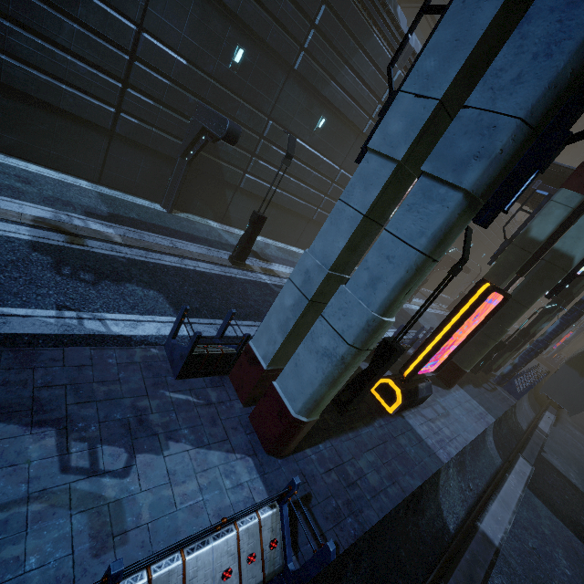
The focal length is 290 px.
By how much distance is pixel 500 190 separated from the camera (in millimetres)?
3717

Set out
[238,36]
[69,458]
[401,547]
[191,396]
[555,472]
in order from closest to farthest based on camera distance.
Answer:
[69,458] < [191,396] < [401,547] < [238,36] < [555,472]

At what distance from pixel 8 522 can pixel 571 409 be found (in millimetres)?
29783

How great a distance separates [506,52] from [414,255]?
2641mm

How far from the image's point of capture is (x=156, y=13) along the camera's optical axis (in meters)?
10.4

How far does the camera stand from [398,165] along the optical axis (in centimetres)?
453

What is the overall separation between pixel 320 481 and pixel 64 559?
13.7 feet

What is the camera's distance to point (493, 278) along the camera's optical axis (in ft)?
41.2

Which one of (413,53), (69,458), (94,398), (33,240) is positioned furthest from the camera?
(413,53)

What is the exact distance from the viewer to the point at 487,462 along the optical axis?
11.7m

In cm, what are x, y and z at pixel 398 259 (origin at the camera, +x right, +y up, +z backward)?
(157, 48, -431)

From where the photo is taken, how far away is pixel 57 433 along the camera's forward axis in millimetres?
4320

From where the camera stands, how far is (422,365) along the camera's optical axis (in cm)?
855

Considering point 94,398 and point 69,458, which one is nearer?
point 69,458

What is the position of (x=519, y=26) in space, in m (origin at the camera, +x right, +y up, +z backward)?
(2.74, 3.19, -3.51)

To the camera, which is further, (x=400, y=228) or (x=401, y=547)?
(x=401, y=547)

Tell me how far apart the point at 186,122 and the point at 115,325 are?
400 inches

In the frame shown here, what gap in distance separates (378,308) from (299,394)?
215 cm

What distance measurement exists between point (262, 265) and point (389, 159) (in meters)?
10.4

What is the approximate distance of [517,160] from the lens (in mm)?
3646

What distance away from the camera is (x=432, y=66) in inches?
167

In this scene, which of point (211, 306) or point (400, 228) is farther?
point (211, 306)

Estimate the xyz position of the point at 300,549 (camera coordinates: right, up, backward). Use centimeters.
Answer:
(14, -415, -470)
